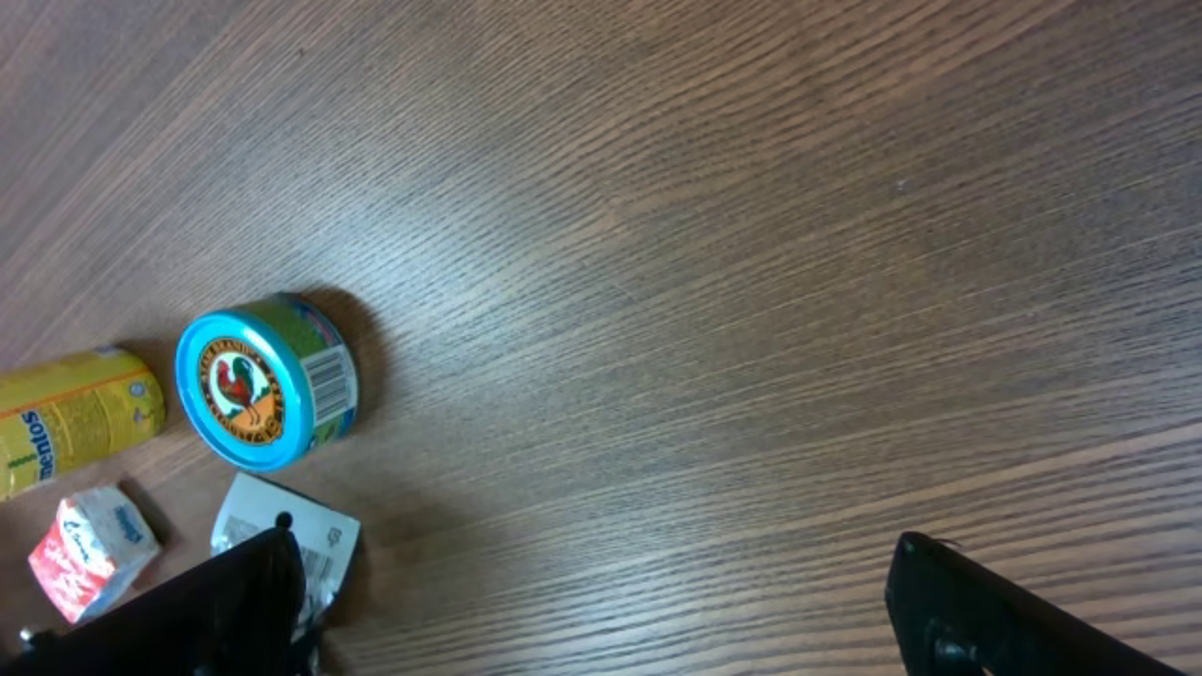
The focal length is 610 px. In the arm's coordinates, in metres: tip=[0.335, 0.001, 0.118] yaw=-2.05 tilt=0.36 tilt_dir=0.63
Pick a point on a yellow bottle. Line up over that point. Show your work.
Yellow bottle: pixel (81, 402)
Going straight down, the gripper lands at: (715, 343)
Gap right in the image ≈ -0.292 m
Gap up in the image ≈ -0.048 m
Image right, in the arm's axes = (cos(yaw), sin(yaw)) = (cos(-2.05), sin(-2.05)) = (-0.461, -0.887)
Image up, in the arm's axes = (-sin(yaw), cos(yaw)) = (0.887, -0.461)
Move = gap right × image right + gap up × image up = -0.292 × (-0.461, -0.887) + (-0.048) × (0.887, -0.461) = (0.092, 0.281) m
Target = tip + move = (0.335, 0.001) + (0.092, 0.281) = (0.427, 0.282) m
Length of the move = √(0.092² + 0.281²) = 0.296 m
Lined up before the move (within 0.02 m)? 0.296 ≥ 0.02, so no
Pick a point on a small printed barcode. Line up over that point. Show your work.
Small printed barcode: pixel (327, 367)
Going straight down, the gripper lands at: (715, 343)
Gap right in the image ≈ -0.158 m
Gap up in the image ≈ -0.021 m
Image right, in the arm's axes = (cos(yaw), sin(yaw)) = (cos(-2.05), sin(-2.05)) = (-0.461, -0.887)
Image up, in the arm's axes = (-sin(yaw), cos(yaw)) = (0.887, -0.461)
Move = gap right × image right + gap up × image up = -0.158 × (-0.461, -0.887) + (-0.021) × (0.887, -0.461) = (0.054, 0.150) m
Target = tip + move = (0.335, 0.001) + (0.054, 0.150) = (0.389, 0.151) m
Length of the move = √(0.054² + 0.150²) = 0.159 m
Lined up before the move (within 0.02 m)? 0.159 ≥ 0.02, so no
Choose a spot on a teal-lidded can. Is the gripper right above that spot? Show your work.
Teal-lidded can: pixel (265, 365)
Going straight down, the gripper lands at: (715, 343)
Gap right in the image ≈ -0.175 m
Gap up in the image ≈ -0.018 m
Image right, in the arm's axes = (cos(yaw), sin(yaw)) = (cos(-2.05), sin(-2.05)) = (-0.461, -0.887)
Image up, in the arm's axes = (-sin(yaw), cos(yaw)) = (0.887, -0.461)
Move = gap right × image right + gap up × image up = -0.175 × (-0.461, -0.887) + (-0.018) × (0.887, -0.461) = (0.065, 0.164) m
Target = tip + move = (0.335, 0.001) + (0.065, 0.164) = (0.400, 0.165) m
Length of the move = √(0.065² + 0.164²) = 0.176 m
Lined up (within 0.02 m)? 0.176 ≥ 0.02, so no
